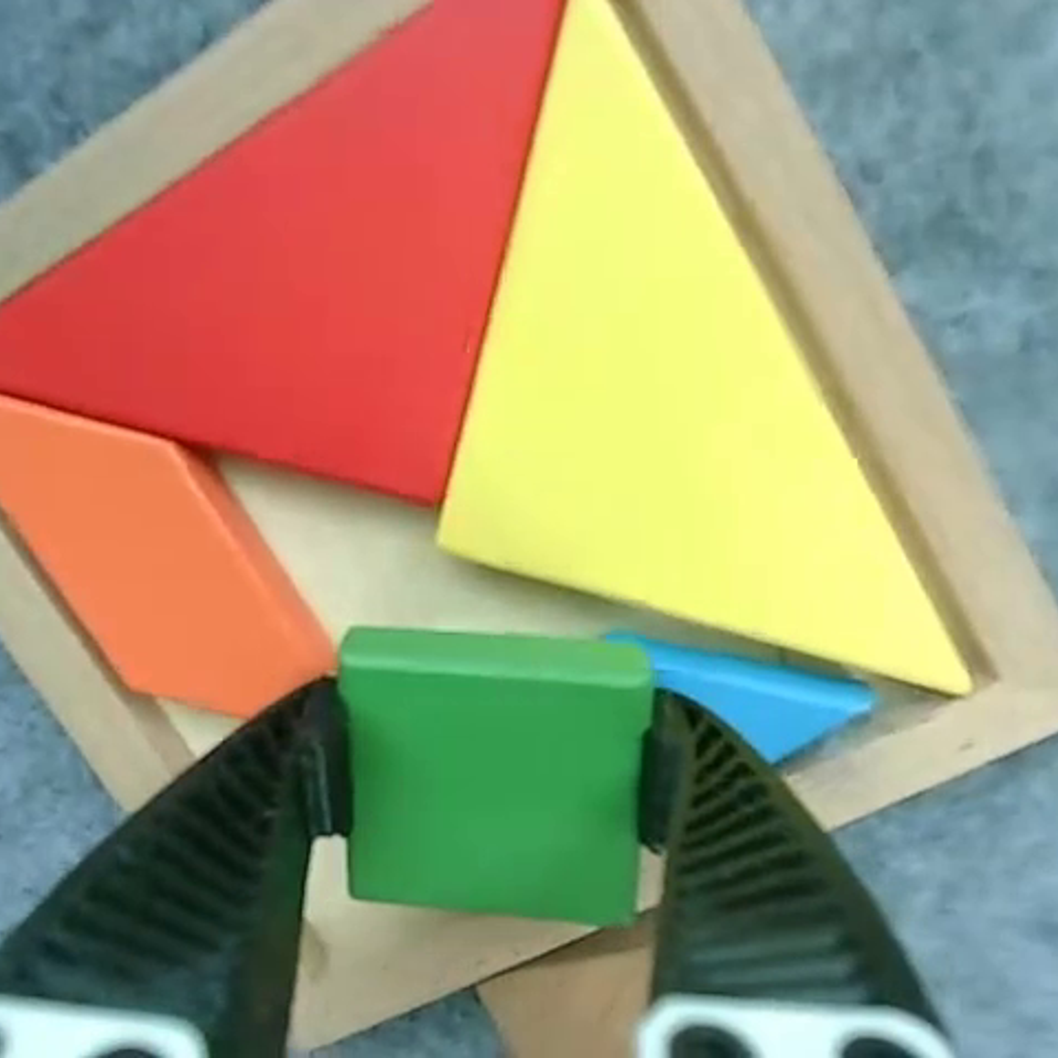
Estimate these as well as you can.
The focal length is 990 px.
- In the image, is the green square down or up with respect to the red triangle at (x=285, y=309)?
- Down.
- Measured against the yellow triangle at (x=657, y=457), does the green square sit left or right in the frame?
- Left.
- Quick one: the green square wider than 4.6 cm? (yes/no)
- No.
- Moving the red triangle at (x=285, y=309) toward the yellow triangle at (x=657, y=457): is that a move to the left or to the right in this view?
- Right.
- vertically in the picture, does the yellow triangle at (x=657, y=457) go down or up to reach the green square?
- Down.
